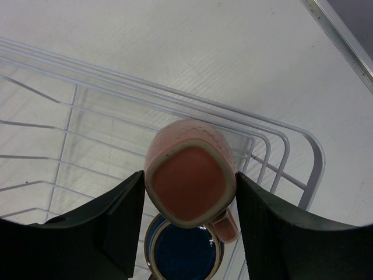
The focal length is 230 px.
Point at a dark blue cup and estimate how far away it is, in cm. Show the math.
Position in the image: (187, 256)
Edges: (144, 243), (220, 264)
Apparent span = sqrt((220 - 144)**2 + (264 - 243)**2) = 79 px
True span ~ 5.3 cm
Depth = focal length * true span / apparent span = 230 * 5.3 / 79 = 15.4 cm
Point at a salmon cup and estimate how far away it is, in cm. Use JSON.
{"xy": [189, 175], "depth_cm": 11.9}
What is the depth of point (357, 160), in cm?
23.9
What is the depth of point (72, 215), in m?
0.083
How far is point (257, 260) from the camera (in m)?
0.097
